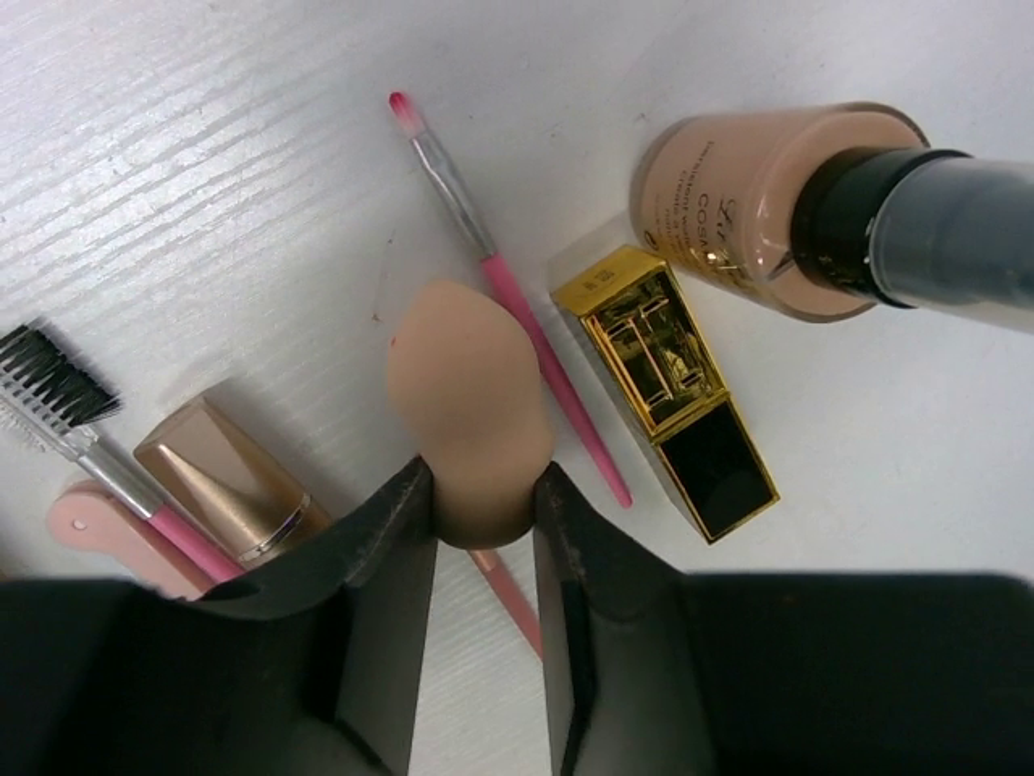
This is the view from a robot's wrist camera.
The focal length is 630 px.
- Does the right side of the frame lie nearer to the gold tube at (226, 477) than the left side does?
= no
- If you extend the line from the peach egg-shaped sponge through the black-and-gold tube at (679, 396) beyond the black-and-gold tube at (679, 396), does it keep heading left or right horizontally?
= right
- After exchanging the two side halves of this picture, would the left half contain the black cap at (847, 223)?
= yes
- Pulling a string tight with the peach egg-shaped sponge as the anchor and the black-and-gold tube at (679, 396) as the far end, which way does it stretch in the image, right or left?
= right
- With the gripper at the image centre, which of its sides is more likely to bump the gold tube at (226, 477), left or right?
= left
